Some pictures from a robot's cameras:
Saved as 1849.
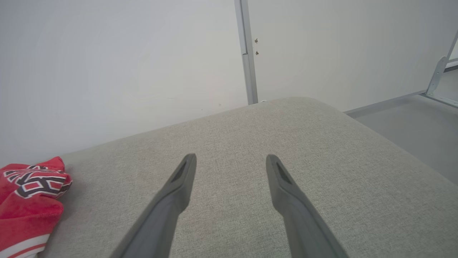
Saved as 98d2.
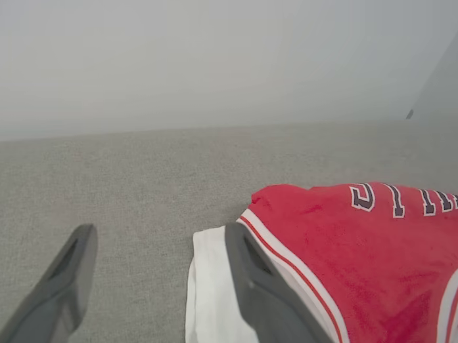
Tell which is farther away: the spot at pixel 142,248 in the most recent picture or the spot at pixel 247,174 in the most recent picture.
The spot at pixel 247,174 in the most recent picture
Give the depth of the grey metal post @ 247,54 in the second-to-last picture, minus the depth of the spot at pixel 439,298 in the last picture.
34.5 cm
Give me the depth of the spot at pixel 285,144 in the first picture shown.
29.5 cm
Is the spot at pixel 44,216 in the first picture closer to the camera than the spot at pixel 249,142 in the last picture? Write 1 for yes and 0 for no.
1
